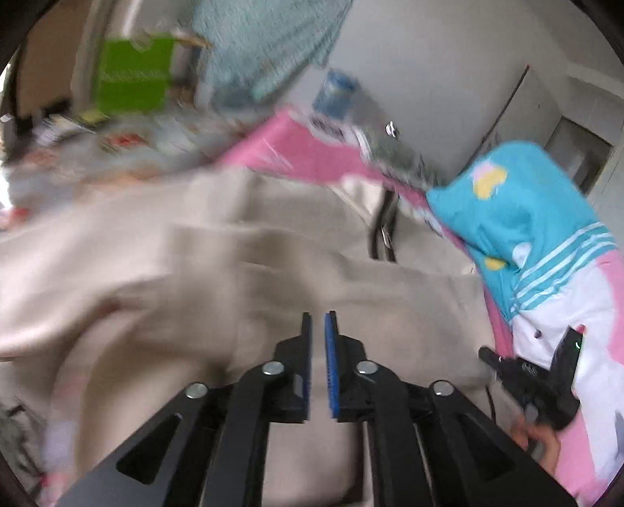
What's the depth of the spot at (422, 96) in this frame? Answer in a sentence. Looking through the camera, the spot at (422, 96) is about 1.53 m away.
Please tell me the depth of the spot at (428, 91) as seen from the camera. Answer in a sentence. Looking through the camera, the spot at (428, 91) is about 1.50 m away.
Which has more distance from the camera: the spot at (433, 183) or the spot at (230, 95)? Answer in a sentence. Checking the spot at (230, 95) against the spot at (433, 183), the farther from the camera turns out to be the spot at (230, 95).
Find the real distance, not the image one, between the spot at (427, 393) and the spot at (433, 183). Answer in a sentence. In the real scene, the spot at (427, 393) and the spot at (433, 183) are separated by 0.72 m, point to point.
